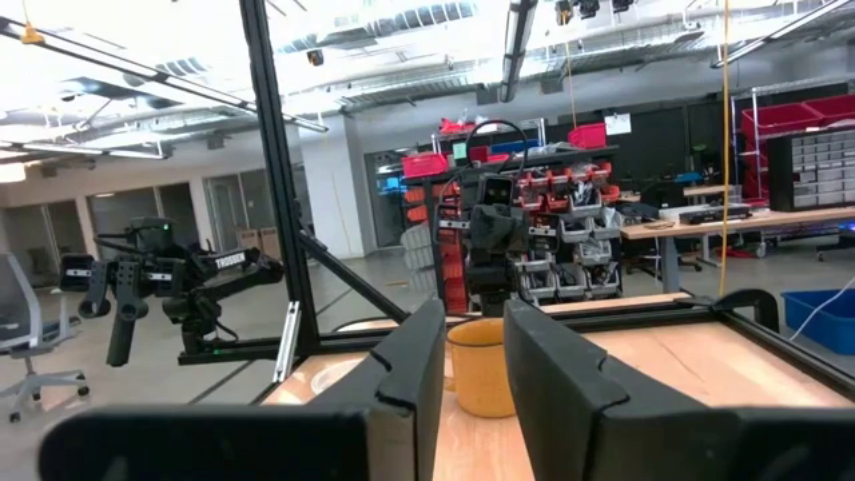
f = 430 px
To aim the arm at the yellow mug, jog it 5.2 centimetres right and 29.1 centimetres down.
